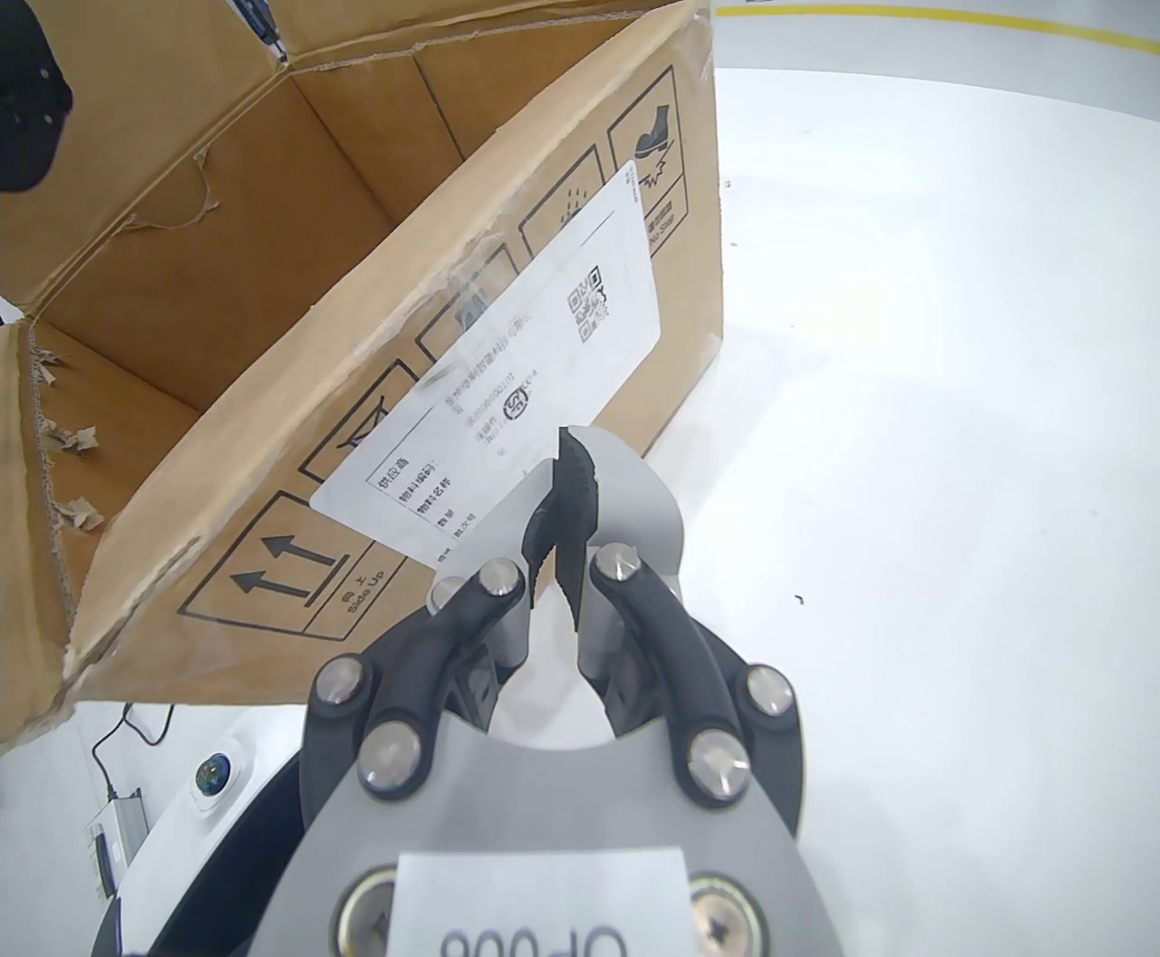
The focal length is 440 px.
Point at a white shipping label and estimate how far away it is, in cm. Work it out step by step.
Location: (526, 363)
Endpoints: (374, 539), (648, 249)
Apparent size = √((648 - 374)² + (539 - 249)²) = 399 px
True size ≈ 12.9 cm
Depth = focal length · true size / apparent size = 440 · 12.9 / 399 = 14.2 cm
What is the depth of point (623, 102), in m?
0.11
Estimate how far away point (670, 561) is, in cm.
8.9
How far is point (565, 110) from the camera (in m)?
0.11
